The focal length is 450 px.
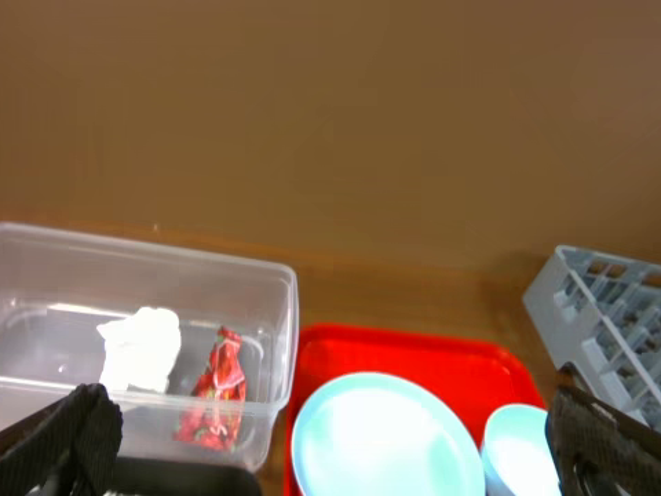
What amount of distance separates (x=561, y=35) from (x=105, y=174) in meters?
0.620

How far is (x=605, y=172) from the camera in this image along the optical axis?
651mm

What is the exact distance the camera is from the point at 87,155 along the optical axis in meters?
0.600

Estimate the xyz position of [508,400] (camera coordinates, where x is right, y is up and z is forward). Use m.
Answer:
(0.212, -0.181, 0.527)

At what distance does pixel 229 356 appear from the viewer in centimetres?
48.2

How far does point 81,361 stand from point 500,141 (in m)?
0.579

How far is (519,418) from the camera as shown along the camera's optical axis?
0.463 meters

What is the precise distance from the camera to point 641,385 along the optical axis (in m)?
0.470

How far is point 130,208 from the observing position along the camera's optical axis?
0.650m

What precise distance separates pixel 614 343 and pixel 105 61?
2.279 ft

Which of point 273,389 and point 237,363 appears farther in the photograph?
point 237,363

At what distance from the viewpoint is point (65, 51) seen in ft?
1.730

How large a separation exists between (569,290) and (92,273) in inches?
23.89

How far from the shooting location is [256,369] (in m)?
0.489

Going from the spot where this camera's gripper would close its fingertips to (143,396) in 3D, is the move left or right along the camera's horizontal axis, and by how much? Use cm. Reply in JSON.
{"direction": "left", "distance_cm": 13.9}

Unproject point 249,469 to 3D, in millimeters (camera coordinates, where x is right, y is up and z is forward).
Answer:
(-71, -195, 393)

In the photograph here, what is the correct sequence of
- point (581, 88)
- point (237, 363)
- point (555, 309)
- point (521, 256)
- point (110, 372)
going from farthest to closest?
point (521, 256), point (555, 309), point (581, 88), point (237, 363), point (110, 372)

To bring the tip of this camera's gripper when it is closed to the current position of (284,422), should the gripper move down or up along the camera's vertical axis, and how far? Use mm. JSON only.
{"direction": "down", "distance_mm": 141}

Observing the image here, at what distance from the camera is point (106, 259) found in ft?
1.532

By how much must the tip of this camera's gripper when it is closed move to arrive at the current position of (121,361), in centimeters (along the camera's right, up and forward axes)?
(-19.8, -7.4, 32.8)

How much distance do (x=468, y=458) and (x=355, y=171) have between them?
38.5 cm

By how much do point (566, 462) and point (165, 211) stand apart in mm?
644

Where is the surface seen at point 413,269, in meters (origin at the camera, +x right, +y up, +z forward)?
(0.135, -0.035, 0.724)

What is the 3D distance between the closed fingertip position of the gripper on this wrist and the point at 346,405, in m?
0.396

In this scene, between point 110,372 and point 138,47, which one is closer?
point 110,372

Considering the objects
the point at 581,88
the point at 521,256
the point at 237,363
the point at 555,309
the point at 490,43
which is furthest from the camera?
the point at 521,256
